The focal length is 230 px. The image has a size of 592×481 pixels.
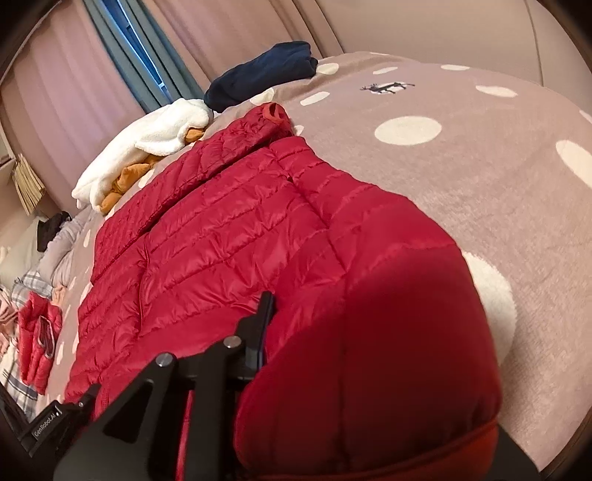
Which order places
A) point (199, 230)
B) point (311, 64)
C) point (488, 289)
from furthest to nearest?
point (311, 64) → point (199, 230) → point (488, 289)

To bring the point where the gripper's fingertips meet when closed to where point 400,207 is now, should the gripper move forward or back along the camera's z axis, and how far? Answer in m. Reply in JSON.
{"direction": "back", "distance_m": 0.026}

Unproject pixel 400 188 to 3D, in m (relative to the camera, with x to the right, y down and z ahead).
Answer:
(0.072, -0.037, 0.142)

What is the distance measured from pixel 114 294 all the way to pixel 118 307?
24mm

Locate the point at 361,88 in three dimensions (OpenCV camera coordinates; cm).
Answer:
(12.4, -29.0, 34.3)

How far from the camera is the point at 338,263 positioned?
0.099 meters

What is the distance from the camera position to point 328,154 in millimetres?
210

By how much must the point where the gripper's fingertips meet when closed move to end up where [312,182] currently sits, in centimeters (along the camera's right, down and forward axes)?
(1.1, -8.2, 3.8)

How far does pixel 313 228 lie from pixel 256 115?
0.685 feet

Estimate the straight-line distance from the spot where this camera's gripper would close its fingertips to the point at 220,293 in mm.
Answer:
48

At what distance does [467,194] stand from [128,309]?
10.91 inches

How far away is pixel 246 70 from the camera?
0.490m

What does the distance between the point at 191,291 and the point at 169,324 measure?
0.029 m

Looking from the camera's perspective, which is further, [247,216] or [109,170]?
[109,170]

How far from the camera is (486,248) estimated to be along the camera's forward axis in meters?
0.089

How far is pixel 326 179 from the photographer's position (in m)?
0.159

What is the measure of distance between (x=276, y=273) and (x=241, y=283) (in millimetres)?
23

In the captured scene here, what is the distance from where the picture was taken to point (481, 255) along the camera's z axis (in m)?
0.088

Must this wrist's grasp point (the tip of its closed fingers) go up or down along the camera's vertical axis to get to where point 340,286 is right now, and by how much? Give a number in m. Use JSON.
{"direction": "up", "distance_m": 0.019}

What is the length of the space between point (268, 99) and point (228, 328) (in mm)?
551

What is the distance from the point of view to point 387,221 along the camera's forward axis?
3.80 inches

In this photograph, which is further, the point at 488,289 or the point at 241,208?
the point at 241,208

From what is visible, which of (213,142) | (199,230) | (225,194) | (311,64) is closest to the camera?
(199,230)

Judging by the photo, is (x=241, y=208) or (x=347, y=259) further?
(x=241, y=208)

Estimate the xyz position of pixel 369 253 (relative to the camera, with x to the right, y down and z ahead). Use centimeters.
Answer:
(3.0, 0.5, 8.8)

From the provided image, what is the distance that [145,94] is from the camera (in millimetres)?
893

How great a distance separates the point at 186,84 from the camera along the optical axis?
3.148ft
